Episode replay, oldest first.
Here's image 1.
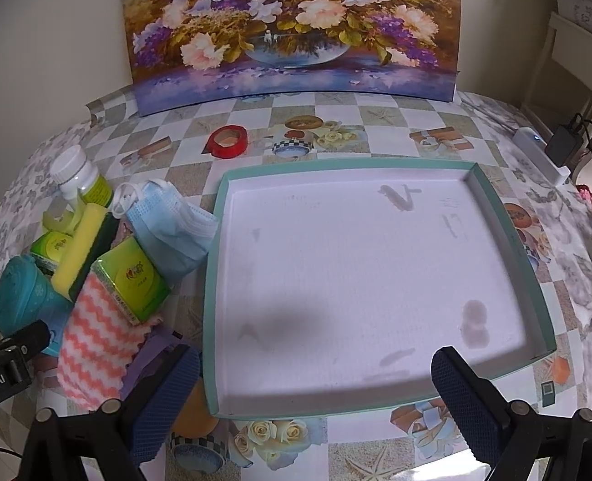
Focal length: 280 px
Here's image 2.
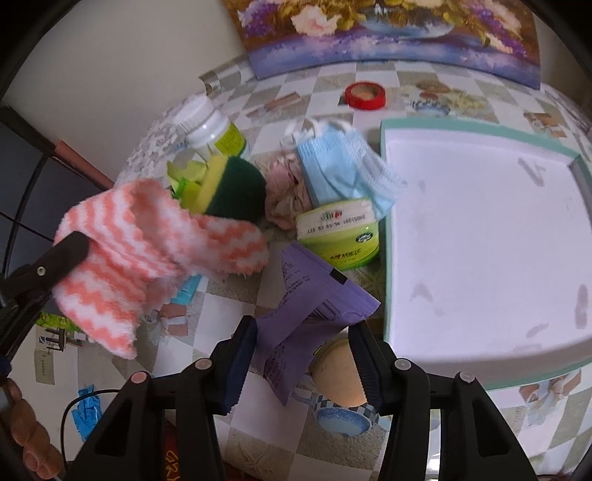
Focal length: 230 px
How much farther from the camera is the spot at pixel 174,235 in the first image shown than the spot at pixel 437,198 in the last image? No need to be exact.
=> 2 inches
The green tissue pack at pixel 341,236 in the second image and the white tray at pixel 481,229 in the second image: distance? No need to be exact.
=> approximately 5 inches
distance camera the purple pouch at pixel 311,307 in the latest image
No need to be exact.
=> approximately 4 inches
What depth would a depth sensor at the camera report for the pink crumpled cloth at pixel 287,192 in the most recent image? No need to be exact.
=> approximately 8 inches
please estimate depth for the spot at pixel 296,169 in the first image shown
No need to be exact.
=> approximately 11 inches
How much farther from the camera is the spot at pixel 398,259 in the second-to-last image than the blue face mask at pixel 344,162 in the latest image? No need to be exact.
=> 4 inches
